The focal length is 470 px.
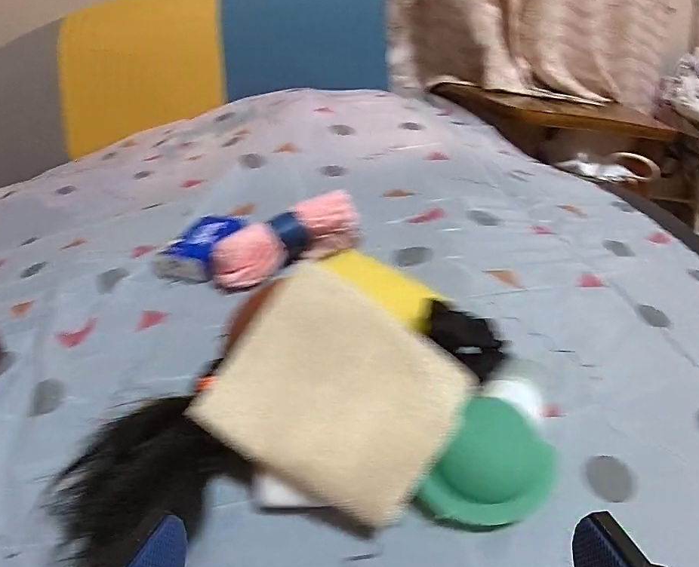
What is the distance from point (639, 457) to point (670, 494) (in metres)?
0.03

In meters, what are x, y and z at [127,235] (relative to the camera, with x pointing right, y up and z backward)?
(-0.245, 0.062, -0.474)

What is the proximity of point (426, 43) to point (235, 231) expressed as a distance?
102.8 centimetres

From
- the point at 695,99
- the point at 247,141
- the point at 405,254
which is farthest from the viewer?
the point at 695,99

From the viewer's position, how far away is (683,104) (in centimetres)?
115.3

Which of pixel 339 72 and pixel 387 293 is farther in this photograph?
pixel 339 72

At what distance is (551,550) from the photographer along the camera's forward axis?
0.17 metres

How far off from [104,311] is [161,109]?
755mm

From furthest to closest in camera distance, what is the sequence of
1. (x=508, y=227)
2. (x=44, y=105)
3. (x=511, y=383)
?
(x=44, y=105), (x=508, y=227), (x=511, y=383)

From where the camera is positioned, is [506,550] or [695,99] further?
[695,99]

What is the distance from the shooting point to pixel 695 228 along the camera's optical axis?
56.01 inches

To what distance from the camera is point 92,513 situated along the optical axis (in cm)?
17.0

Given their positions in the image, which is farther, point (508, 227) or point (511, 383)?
point (508, 227)

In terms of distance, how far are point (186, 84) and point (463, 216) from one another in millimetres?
775

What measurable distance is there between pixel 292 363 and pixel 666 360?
27.0cm

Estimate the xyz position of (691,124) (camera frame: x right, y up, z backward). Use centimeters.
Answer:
(109.6, 59.9, -117.4)

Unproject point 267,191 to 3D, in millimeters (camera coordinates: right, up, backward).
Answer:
(-90, 104, -506)

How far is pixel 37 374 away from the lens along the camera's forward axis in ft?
0.92

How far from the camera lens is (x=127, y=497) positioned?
0.551 ft

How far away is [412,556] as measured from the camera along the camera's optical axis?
175 millimetres

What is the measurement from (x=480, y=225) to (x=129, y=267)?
13.34 inches

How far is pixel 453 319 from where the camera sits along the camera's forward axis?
10.13 inches

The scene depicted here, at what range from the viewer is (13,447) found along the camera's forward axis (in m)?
0.23
